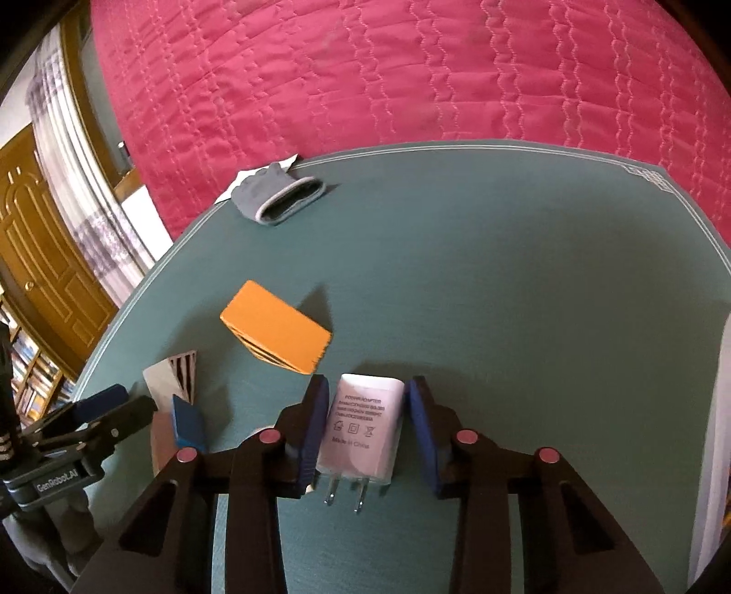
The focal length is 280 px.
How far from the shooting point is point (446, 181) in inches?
10.15

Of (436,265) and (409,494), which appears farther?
(436,265)

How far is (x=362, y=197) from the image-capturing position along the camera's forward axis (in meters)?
0.274

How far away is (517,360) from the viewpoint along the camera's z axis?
4.88 inches

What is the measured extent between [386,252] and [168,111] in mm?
651

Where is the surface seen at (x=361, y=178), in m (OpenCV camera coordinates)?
(-0.006, -0.155, 0.310)

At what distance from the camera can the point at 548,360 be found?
11.8cm

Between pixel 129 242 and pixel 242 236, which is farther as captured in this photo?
pixel 129 242

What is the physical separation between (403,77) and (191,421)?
460mm

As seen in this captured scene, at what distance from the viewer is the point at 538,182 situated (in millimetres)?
225

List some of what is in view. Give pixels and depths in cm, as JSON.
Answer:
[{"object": "orange wedge", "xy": [277, 326], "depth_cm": 14.9}, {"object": "white power adapter", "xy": [361, 429], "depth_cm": 10.4}, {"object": "green table", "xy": [503, 255], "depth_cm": 17.2}]

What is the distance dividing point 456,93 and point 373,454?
1.420 ft

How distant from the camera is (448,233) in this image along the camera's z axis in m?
0.201

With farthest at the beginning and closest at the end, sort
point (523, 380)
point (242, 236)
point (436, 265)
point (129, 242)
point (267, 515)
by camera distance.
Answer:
1. point (129, 242)
2. point (242, 236)
3. point (436, 265)
4. point (523, 380)
5. point (267, 515)

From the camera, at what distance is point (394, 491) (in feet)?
0.327

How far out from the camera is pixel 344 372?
5.74 inches

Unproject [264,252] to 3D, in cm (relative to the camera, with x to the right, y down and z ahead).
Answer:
(-9.7, -5.4, 25.3)
